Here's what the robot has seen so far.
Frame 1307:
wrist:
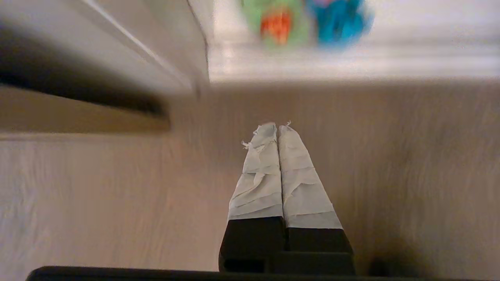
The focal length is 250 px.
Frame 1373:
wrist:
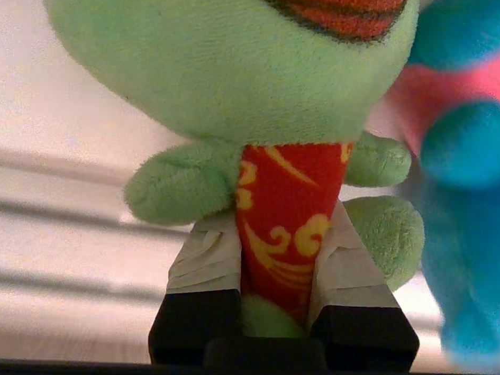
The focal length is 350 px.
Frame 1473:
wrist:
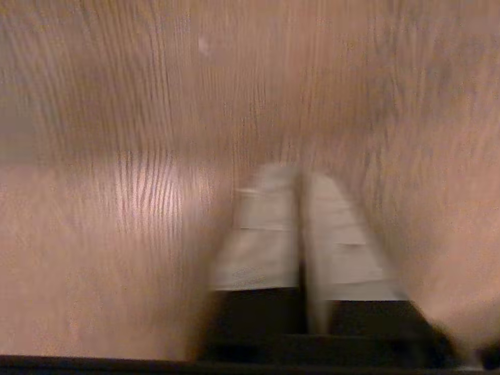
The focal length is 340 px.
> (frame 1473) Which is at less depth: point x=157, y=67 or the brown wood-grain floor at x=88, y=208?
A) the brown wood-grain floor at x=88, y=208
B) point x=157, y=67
B
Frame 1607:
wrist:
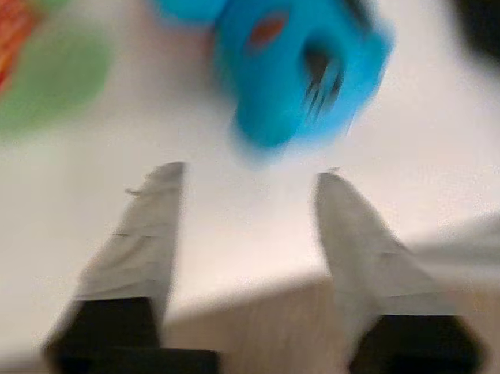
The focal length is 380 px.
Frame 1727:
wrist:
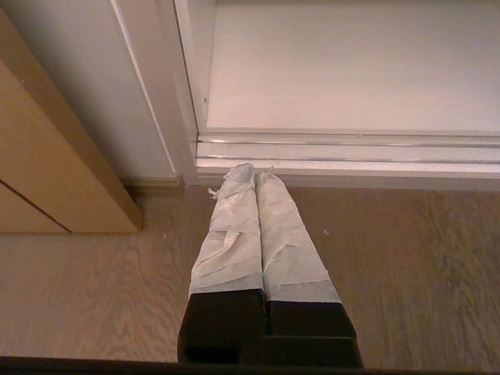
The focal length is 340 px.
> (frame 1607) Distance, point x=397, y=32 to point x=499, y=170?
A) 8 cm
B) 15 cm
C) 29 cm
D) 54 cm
B
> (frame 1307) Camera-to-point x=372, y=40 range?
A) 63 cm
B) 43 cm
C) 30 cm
A
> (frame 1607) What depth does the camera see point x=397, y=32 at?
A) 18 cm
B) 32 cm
B
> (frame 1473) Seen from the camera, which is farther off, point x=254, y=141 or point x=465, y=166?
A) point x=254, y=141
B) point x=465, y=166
B
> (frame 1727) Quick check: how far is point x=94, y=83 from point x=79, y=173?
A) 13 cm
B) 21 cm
A
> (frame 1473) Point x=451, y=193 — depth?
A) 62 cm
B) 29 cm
A
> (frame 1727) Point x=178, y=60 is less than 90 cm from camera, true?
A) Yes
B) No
A
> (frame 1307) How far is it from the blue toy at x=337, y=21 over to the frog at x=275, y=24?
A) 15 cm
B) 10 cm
A
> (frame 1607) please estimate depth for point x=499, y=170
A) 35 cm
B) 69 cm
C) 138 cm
A
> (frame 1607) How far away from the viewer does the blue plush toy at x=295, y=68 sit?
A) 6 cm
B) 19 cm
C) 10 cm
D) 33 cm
B
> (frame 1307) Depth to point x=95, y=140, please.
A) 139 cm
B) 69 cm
B
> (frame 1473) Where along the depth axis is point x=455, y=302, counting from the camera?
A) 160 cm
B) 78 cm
B
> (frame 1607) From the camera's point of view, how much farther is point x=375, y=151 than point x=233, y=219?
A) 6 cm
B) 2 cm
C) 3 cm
A
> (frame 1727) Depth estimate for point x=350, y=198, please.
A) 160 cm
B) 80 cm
B
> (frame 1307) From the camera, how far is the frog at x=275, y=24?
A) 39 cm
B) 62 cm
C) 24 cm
B
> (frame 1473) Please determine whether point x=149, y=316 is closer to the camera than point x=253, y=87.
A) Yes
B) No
B
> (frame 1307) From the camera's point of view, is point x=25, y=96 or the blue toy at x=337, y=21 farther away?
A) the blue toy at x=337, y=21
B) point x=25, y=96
A
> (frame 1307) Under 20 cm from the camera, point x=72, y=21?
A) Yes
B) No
B
